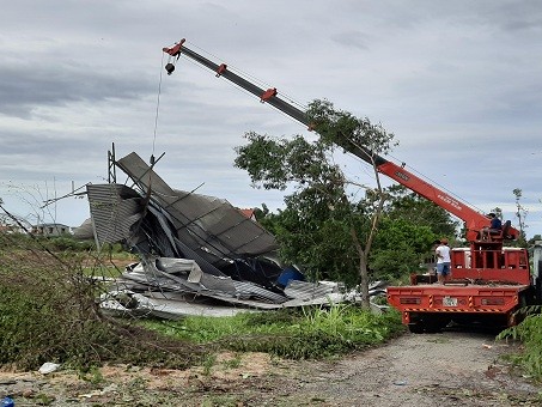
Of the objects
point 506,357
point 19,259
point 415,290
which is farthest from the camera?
point 415,290

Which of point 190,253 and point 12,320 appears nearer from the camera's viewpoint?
point 12,320

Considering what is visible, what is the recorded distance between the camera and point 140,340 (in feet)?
39.8

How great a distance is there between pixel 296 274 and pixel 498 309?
10525 mm

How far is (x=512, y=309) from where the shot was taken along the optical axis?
1543 centimetres

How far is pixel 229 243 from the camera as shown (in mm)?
24704

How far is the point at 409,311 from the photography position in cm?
1605

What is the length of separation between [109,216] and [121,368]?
9.66 meters

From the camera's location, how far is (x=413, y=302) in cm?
1586

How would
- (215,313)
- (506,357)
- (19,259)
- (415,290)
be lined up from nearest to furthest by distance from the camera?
(506,357) → (19,259) → (415,290) → (215,313)

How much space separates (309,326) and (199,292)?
5.74 meters

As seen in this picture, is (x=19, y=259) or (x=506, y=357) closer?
(x=506, y=357)

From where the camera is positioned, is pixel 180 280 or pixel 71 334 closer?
pixel 71 334

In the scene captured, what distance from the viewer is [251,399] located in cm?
943

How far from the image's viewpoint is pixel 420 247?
2906 cm

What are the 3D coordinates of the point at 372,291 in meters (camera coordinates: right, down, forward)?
(2.93, 2.54, 23.23)

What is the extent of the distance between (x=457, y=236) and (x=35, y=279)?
28120mm

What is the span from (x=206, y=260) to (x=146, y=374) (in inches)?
500

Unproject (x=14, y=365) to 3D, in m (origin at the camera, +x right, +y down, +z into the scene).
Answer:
(-3.66, 2.32, 11.45)

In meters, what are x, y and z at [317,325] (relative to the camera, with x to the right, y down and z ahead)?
(0.88, 2.29, 15.16)

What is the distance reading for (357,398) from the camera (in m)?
9.69

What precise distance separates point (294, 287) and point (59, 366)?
12707mm

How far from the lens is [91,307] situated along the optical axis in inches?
482
